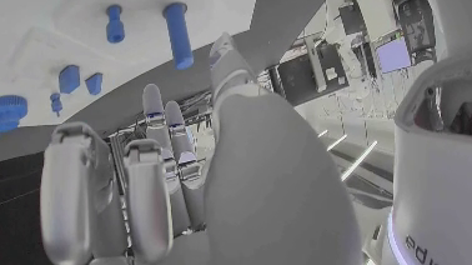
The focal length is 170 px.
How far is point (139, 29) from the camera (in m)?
0.135
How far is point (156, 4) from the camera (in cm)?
11.6
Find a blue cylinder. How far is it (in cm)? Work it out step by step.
Location: (174, 14)
Edges: (174, 3), (182, 68)
Size in pixels = sqrt((182 - 174)^2 + (68 - 3)^2) = 65 px
Real size: about 4.7 cm
Distance from the camera = focal length * real size / size in pixels = 170 * 4.7 / 65 = 12.3 cm
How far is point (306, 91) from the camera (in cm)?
122.9
